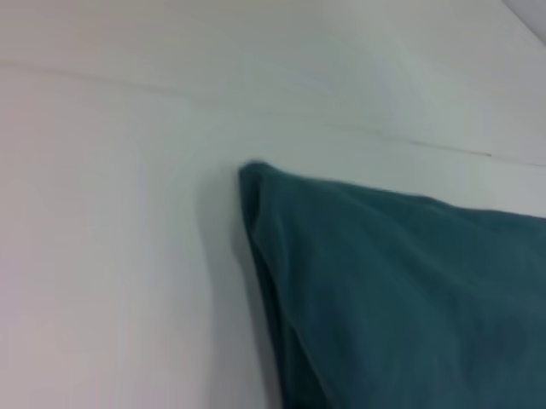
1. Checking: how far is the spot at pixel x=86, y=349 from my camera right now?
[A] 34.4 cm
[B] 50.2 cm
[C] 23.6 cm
[C] 23.6 cm
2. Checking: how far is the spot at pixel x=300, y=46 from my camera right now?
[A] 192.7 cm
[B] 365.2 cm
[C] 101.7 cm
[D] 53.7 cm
[D] 53.7 cm
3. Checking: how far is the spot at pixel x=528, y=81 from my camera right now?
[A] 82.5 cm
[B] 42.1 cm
[A] 82.5 cm
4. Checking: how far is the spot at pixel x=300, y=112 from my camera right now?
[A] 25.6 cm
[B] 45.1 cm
[B] 45.1 cm
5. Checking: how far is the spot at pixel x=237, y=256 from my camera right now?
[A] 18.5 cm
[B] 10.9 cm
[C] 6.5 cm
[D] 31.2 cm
[D] 31.2 cm
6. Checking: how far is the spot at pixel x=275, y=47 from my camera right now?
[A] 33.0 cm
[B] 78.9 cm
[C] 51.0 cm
[C] 51.0 cm
